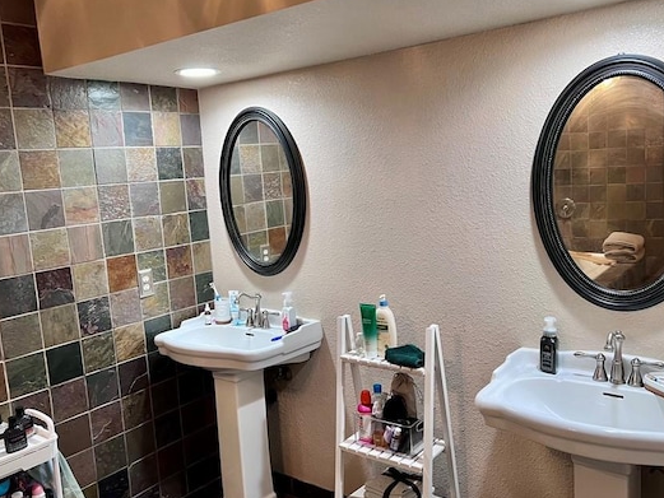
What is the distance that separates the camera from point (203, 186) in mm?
2840

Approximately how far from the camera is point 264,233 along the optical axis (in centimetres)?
267

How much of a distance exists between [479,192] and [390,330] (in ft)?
1.95

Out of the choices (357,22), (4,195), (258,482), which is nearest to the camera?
(357,22)

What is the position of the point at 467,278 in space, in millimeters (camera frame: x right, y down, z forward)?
(496, 108, 2103)

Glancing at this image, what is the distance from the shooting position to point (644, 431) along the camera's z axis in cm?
151

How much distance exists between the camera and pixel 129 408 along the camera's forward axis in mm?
2529

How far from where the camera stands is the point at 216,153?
278 cm

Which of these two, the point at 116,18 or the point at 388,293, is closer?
the point at 116,18

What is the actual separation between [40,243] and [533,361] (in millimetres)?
1881

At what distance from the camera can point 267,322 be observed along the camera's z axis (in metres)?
2.64

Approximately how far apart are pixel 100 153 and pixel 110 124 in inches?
5.5

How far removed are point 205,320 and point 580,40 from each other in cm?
199

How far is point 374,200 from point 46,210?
1.29m

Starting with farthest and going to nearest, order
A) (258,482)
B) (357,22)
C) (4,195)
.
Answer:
(258,482) → (4,195) → (357,22)

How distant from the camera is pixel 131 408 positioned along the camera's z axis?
2.54 metres

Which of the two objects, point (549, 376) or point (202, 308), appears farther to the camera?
point (202, 308)

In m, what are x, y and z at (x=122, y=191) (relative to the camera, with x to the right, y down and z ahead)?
(-0.92, -0.25, 2.48)

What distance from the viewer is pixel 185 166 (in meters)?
2.75

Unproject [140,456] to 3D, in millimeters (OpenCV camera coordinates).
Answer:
(-875, 950, 2584)

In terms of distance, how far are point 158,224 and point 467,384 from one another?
153cm

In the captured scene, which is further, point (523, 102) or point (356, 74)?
point (356, 74)

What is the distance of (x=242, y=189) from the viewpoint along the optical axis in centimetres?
270
